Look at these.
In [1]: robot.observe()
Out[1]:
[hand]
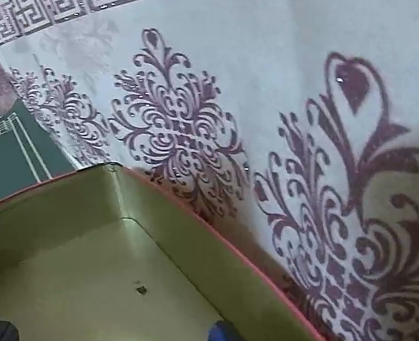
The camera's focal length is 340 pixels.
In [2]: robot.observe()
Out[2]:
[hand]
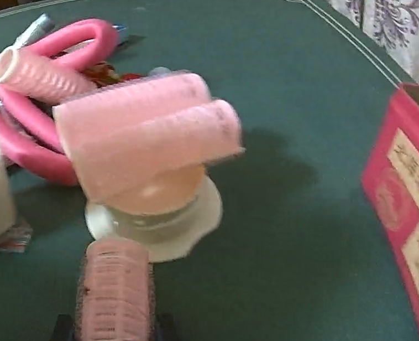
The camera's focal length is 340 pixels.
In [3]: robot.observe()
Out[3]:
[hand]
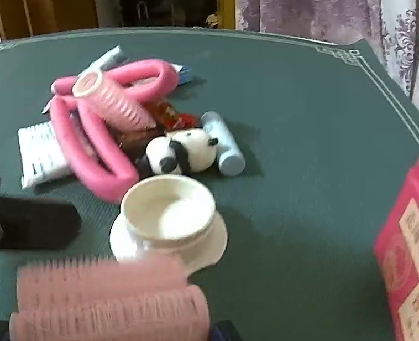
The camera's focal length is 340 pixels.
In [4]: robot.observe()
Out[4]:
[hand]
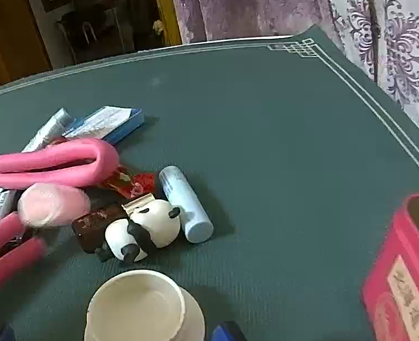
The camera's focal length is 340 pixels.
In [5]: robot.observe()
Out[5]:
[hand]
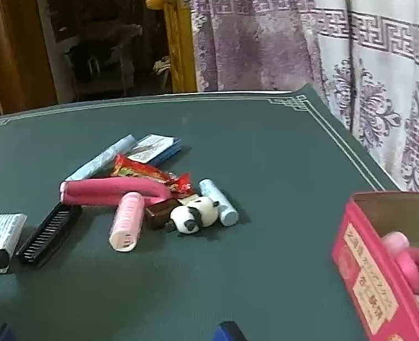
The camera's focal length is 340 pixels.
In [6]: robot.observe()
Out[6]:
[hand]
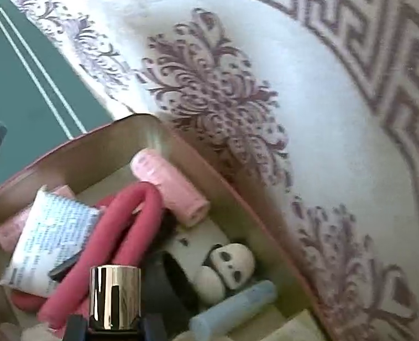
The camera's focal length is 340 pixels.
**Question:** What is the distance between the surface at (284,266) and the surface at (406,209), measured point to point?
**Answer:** 4.6 in

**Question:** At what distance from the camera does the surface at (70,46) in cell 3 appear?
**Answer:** 20.4 in

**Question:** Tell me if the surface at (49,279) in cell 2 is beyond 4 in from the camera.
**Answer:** yes

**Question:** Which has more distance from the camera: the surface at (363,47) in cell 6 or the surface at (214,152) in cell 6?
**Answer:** the surface at (214,152) in cell 6

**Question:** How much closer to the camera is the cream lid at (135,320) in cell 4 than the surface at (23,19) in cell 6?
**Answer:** 11.6 in

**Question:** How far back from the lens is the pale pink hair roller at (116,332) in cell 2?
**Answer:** 3.7 in

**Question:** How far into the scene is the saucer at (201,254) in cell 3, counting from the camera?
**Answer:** 6.9 in

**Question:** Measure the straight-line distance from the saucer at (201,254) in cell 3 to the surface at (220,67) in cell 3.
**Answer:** 12.2 in

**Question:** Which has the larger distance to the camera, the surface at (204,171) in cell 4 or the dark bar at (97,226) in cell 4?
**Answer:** the surface at (204,171) in cell 4

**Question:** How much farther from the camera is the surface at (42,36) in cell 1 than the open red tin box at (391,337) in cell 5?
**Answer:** 2.7 in

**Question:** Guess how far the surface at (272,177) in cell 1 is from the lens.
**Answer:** 6.0 in

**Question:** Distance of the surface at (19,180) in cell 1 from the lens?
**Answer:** 14.8 in

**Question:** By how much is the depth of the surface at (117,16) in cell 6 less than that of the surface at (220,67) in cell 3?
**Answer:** 8.7 in

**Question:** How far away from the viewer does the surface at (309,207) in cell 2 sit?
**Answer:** 6.8 in

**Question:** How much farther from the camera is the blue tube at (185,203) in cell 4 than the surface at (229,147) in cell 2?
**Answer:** 2.9 in

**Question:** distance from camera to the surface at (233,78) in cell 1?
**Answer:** 6.4 in

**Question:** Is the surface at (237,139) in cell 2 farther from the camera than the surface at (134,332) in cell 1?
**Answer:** no

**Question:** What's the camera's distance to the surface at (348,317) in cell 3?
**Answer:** 6.1 in

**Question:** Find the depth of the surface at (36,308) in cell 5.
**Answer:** 9.3 in

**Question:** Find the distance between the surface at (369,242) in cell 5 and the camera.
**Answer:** 9.5 in

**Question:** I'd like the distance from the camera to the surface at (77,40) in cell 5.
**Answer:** 124.6 in

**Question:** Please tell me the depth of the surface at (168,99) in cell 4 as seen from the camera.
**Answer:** 15.7 in

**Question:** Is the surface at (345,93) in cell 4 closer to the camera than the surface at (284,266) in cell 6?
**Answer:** no

